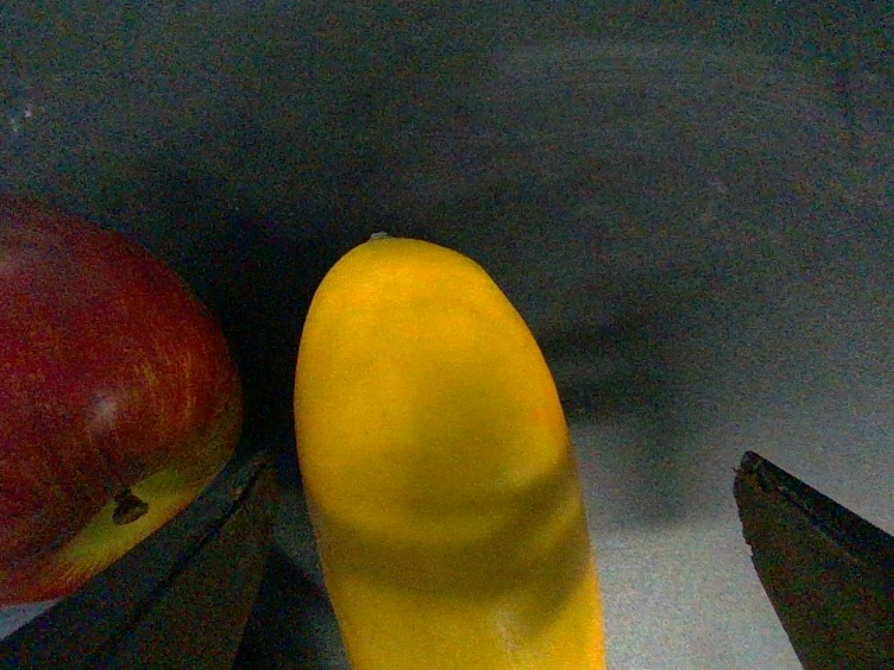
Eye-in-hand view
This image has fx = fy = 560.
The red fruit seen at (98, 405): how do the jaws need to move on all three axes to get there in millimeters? Left by 67 millimetres, up by 14 millimetres, back by 1 millimetre
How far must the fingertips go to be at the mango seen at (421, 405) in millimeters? 18 millimetres
